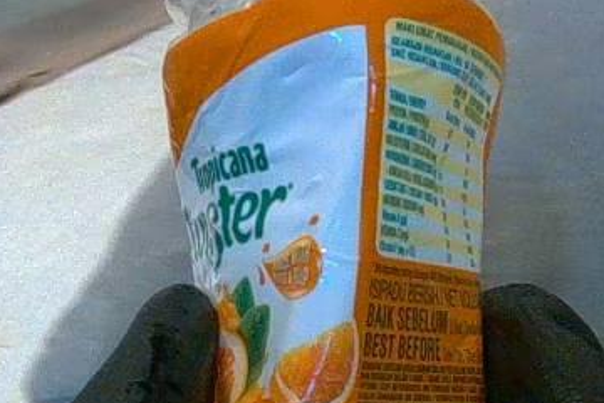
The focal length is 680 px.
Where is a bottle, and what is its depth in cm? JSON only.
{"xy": [334, 73], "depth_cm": 8.5}
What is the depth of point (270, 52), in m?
0.088
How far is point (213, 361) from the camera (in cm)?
8.8
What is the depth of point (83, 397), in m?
0.075
